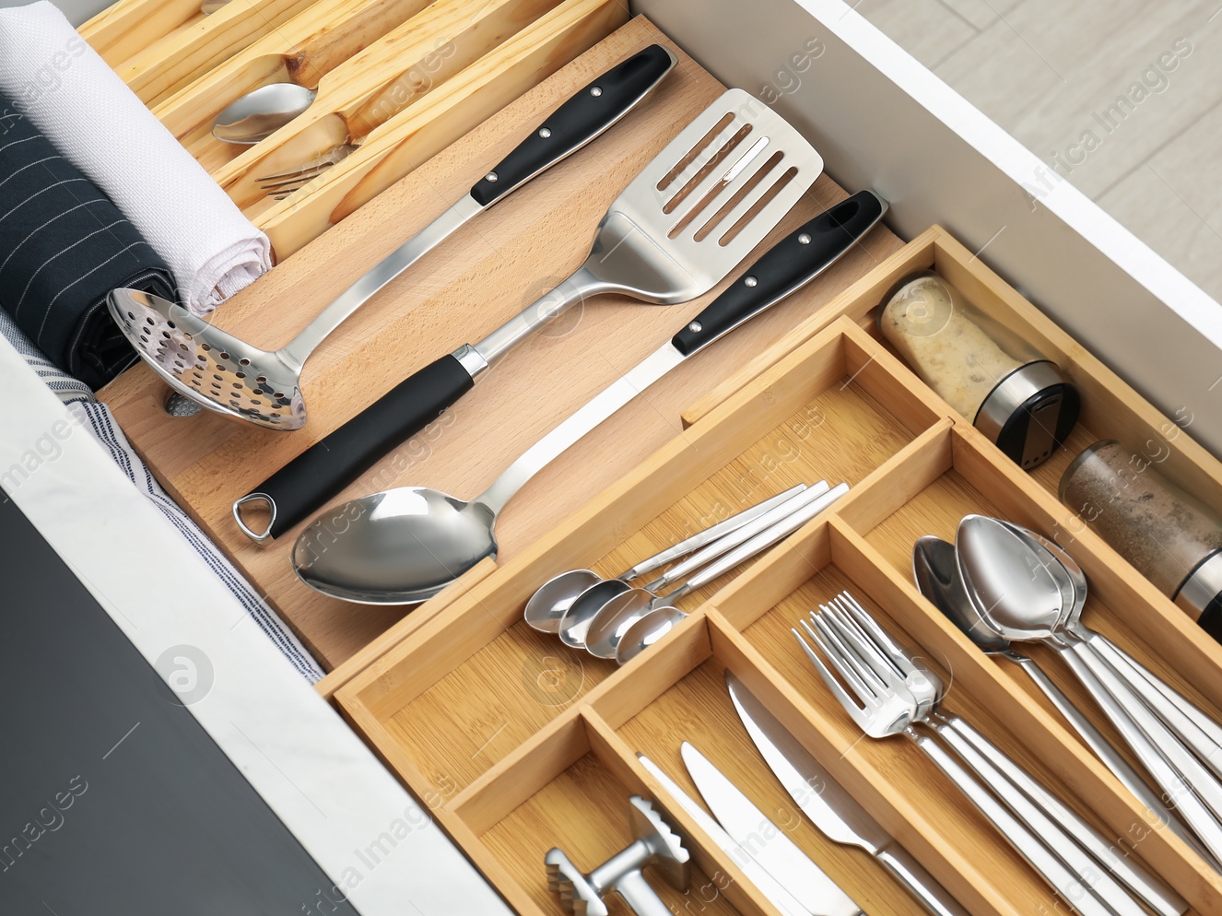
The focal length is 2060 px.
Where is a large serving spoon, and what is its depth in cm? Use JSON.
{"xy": [464, 533], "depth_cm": 88.0}
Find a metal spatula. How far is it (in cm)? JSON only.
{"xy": [623, 257], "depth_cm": 95.2}
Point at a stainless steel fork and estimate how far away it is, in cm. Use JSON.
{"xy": [977, 783], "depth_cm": 84.3}
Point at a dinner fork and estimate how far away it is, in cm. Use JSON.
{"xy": [975, 742], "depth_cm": 84.7}
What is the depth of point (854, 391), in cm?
93.9
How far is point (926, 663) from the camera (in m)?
0.872
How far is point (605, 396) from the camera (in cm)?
91.4
